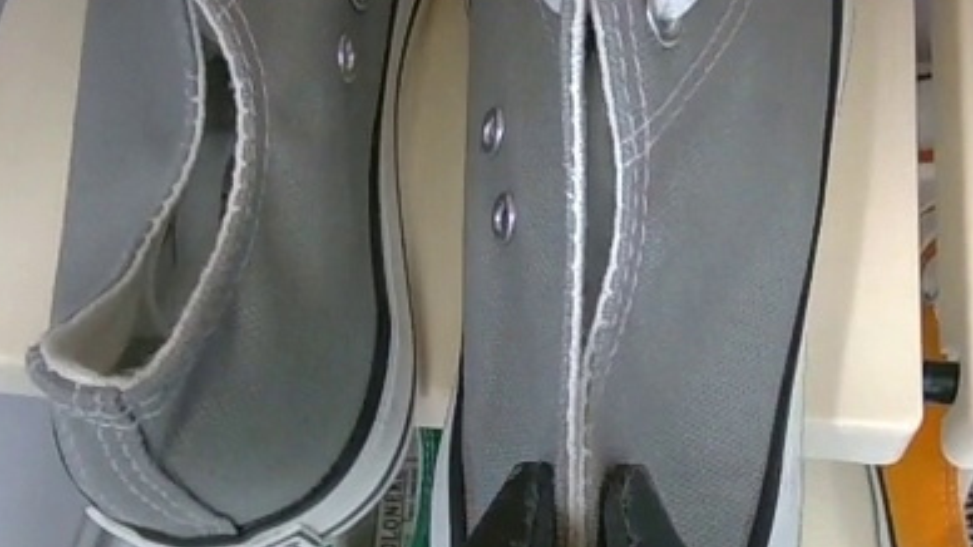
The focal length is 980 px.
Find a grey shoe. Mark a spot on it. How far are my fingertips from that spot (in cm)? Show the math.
Where the fingertips would meet: pixel (581, 491), depth ≈ 14.9 cm
Grey shoe: pixel (224, 365), depth ≈ 13.9 cm
Ahead = object depth - fingertip depth = 13.9 - 14.9 = -1.0 cm
Right of the fingertips ≈ -5.1 cm
Down from the fingertips ≈ -1.9 cm
Distance = sqrt(ahead^2 + right^2 + down^2) = sqrt((-1.0)^2 + (-5.1)^2 + (-1.9)^2) = 5.5 cm
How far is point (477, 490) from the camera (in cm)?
14.3
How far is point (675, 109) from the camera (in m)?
0.154
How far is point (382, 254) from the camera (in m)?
0.185
